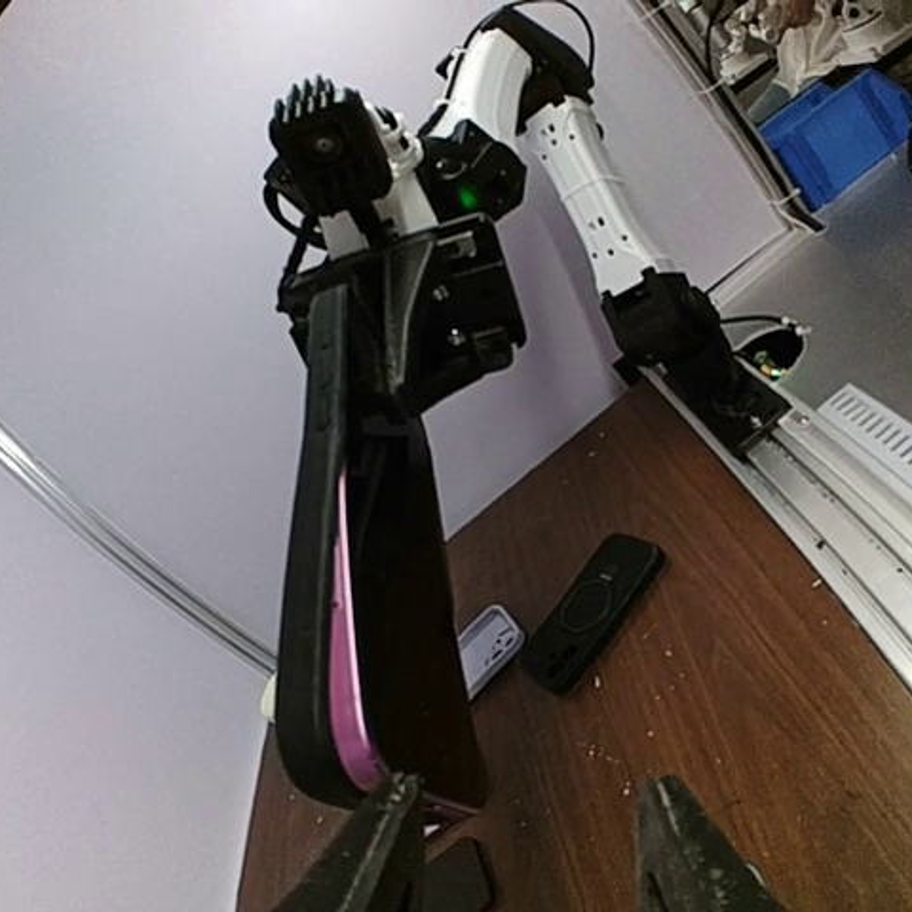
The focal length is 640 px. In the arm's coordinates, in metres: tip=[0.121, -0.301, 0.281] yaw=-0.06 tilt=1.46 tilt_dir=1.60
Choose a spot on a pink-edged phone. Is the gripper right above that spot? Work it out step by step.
Pink-edged phone: at (350, 646)
Going straight down, the gripper lands: below the image
Gap right in the image ≈ -0.022 m
Gap up in the image ≈ 0.029 m
Image right, in the arm's axes = (cos(yaw), sin(yaw)) = (cos(-0.06), sin(-0.06)) = (0.998, -0.060)
Image up, in the arm's axes = (-sin(yaw), cos(yaw)) = (0.060, 0.998)
Move = gap right × image right + gap up × image up = -0.022 × (0.998, -0.060) + 0.029 × (0.060, 0.998) = (-0.020, 0.030) m
Target = tip + move = (0.121, -0.301) + (-0.020, 0.030) = (0.101, -0.271) m
Distance to move = √((-0.020)² + 0.030²) = 0.036 m
Lined up (within 0.02 m)? 0.036 ≥ 0.02, so no
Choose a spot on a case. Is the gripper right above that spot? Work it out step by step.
Case: at (375, 570)
Going straight down, the gripper lands: below the image
Gap right in the image ≈ -0.031 m
Gap up in the image ≈ 0.061 m
Image right, in the arm's axes = (cos(yaw), sin(yaw)) = (cos(-0.06), sin(-0.06)) = (0.998, -0.060)
Image up, in the arm's axes = (-sin(yaw), cos(yaw)) = (0.060, 0.998)
Move = gap right × image right + gap up × image up = -0.031 × (0.998, -0.060) + 0.061 × (0.060, 0.998) = (-0.027, 0.063) m
Target = tip + move = (0.121, -0.301) + (-0.027, 0.063) = (0.094, -0.238) m
Distance to move = √((-0.027)² + 0.063²) = 0.069 m
Lined up (within 0.02 m)? 0.069 ≥ 0.02, so no
